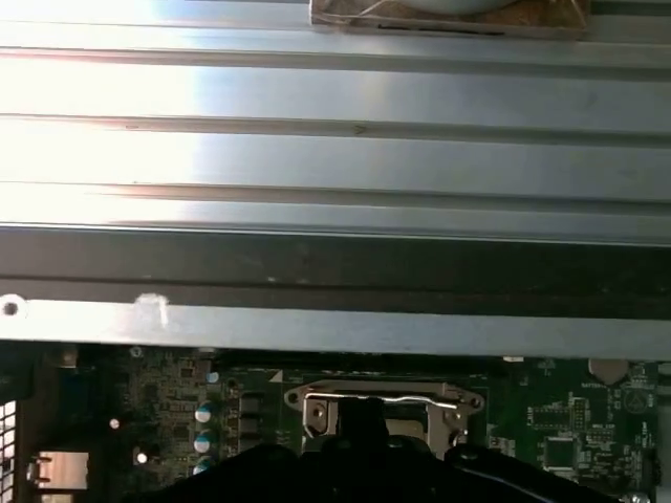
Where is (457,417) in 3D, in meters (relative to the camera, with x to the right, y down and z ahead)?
(0.063, 0.082, 0.209)

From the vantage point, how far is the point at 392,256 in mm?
66

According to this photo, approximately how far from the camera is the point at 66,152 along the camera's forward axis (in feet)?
0.785

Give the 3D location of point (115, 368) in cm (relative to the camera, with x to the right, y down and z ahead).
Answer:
(-11.3, 5.8, 21.4)

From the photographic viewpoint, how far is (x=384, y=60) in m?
0.243

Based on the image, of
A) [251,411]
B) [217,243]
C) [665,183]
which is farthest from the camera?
[665,183]

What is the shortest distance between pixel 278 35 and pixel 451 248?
0.739 feet

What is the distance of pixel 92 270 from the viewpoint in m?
0.066

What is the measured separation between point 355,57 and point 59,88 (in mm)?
174

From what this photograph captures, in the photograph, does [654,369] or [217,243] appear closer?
[217,243]

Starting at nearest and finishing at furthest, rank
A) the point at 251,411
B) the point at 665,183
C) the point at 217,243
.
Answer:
the point at 217,243 → the point at 251,411 → the point at 665,183

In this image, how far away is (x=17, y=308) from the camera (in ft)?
0.220

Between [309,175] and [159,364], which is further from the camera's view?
[309,175]

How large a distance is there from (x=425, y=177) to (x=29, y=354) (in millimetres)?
215

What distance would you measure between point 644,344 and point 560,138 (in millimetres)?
209

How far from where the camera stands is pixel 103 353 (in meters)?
0.215

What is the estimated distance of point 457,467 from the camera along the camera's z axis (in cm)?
10.3

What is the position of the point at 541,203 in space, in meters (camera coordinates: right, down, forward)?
(0.120, -0.030, 0.238)

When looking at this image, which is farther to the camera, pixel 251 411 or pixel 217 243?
pixel 251 411

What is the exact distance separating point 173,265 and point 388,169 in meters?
0.190

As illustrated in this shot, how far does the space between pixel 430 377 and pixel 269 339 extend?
0.166 m

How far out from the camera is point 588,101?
241 mm

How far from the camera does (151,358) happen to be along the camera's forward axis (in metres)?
0.215
